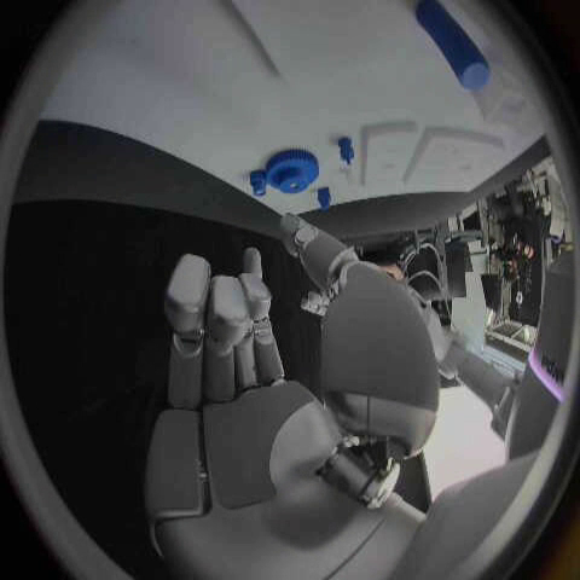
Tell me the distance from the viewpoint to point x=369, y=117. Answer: 0.097 m
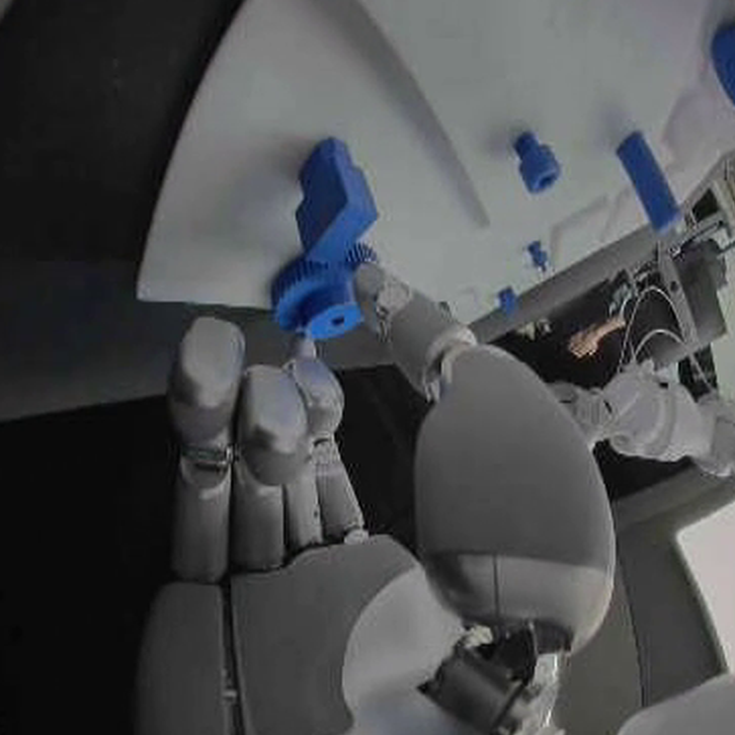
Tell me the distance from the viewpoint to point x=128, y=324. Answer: 0.108 m
